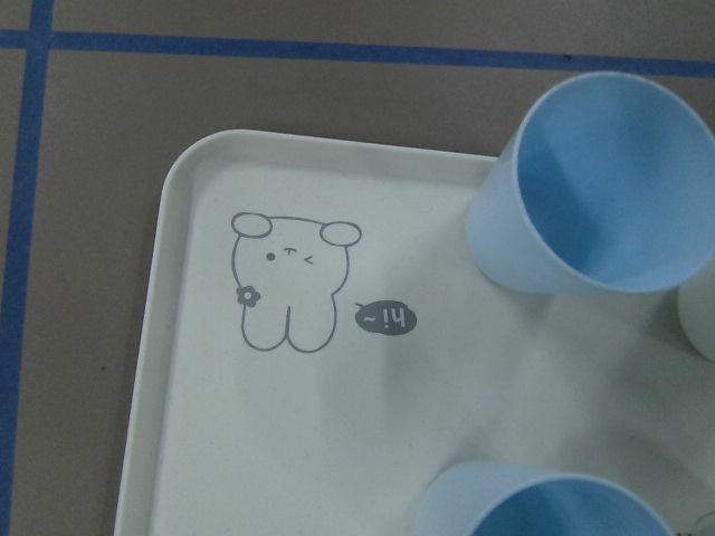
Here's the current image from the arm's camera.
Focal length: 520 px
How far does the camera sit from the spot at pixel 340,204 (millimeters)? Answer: 245 millimeters.
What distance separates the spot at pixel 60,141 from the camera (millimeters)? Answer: 239 millimeters.
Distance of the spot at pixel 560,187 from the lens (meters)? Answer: 0.241 meters.
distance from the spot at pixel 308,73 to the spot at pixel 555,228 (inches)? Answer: 5.6 inches.
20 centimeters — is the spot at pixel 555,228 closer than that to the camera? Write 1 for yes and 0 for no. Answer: 0
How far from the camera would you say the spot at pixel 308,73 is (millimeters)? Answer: 258 millimeters.
